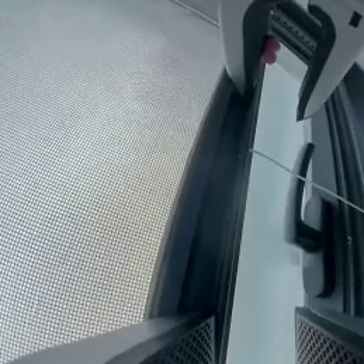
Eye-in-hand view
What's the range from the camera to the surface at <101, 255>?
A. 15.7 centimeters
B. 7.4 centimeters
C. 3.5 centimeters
A. 15.7 centimeters
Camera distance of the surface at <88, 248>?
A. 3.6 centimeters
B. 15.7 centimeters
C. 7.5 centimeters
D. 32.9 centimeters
B. 15.7 centimeters
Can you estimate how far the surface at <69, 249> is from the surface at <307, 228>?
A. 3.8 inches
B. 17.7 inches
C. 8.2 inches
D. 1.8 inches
C. 8.2 inches
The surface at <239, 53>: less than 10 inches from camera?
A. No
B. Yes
B. Yes
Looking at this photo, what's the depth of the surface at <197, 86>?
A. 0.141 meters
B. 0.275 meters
B. 0.275 meters
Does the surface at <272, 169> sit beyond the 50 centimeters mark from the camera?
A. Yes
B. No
B. No
